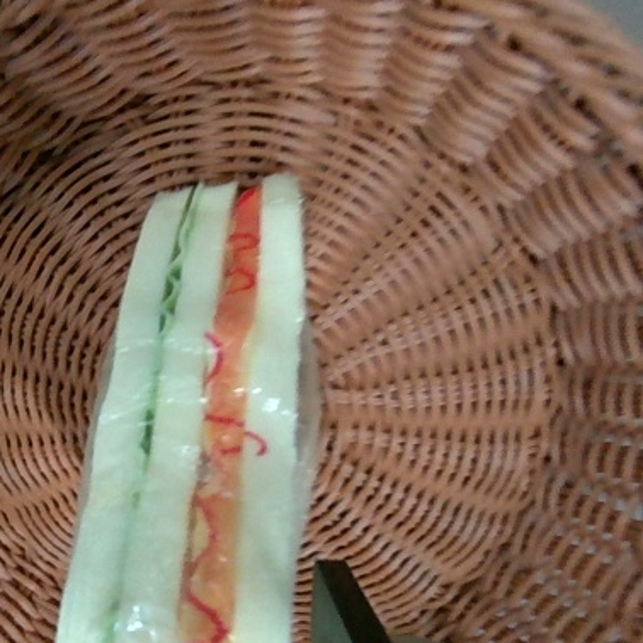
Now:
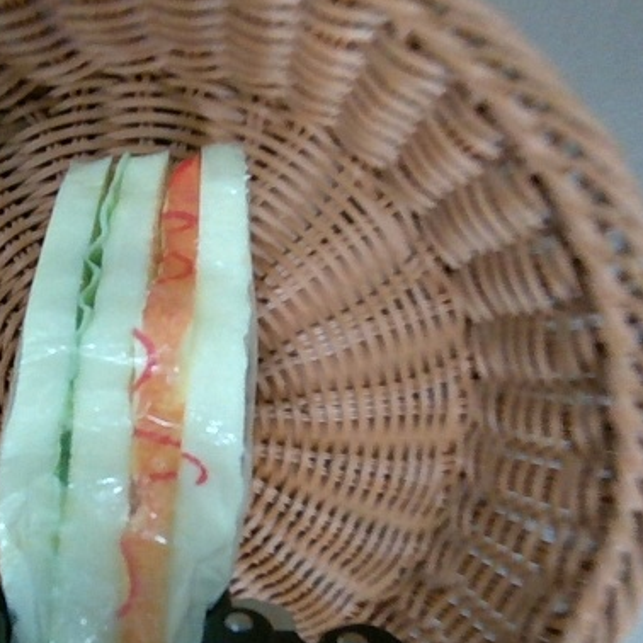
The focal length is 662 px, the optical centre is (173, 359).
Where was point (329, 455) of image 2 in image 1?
[417, 439]
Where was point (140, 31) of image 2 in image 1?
[240, 41]
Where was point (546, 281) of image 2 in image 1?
[640, 267]
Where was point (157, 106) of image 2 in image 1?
[252, 110]
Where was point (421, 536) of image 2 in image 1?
[505, 519]
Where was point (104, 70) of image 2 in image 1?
[201, 78]
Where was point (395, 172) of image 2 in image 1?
[483, 167]
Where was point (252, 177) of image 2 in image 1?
[342, 175]
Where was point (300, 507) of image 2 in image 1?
[388, 491]
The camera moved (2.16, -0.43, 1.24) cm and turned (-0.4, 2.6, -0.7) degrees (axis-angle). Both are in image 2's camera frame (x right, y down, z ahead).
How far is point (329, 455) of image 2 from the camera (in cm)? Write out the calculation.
Same point in image 1: (417, 439)
Lens distortion: small
Without the rotation = (417, 439) rotated by (0.4, -2.6, 0.7) degrees = (382, 436)
Shift in x = 382 - 329 = 53 px
Pixels from centre = 382 - 173 = 209 px
Depth = (focal length * move right - pixels from centre * move ahead) / shift = (662 * 2.16 - 209 * 1.24) / 53 = (1429.92 - 259.16) / 53 = 1170.76 / 53 = 22.1 cm
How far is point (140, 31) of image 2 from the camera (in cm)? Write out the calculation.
Same point in image 1: (240, 41)
Lens distortion: small
Without the rotation = (240, 41) rotated by (0.4, -2.6, 0.7) degrees = (214, 37)
Shift in x = 214 - 140 = 74 px
Pixels from centre = 214 - 173 = 41 px
Depth = (focal length * move right - pixels from centre * move ahead) / shift = (662 * 2.16 - 41 * 1.24) / 74 = (1429.92 - 50.84) / 74 = 1379.08 / 74 = 18.6 cm
